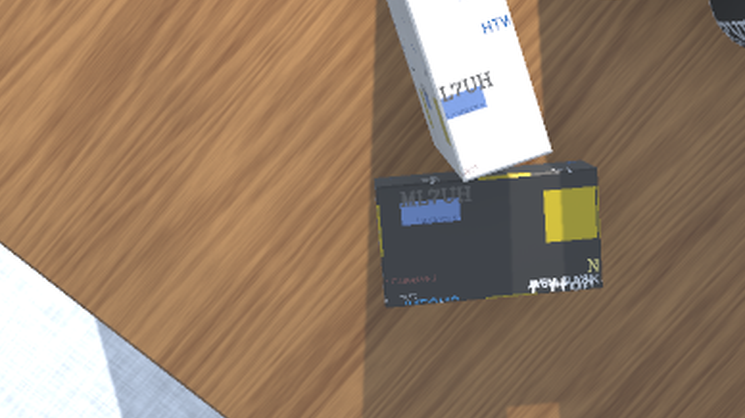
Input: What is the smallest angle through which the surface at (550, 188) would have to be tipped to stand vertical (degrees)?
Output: 90 degrees
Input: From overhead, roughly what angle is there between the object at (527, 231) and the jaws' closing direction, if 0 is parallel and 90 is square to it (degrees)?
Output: 3 degrees
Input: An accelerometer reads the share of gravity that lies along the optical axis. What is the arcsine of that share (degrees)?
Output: 80 degrees
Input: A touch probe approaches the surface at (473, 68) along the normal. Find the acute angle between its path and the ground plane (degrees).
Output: 90 degrees
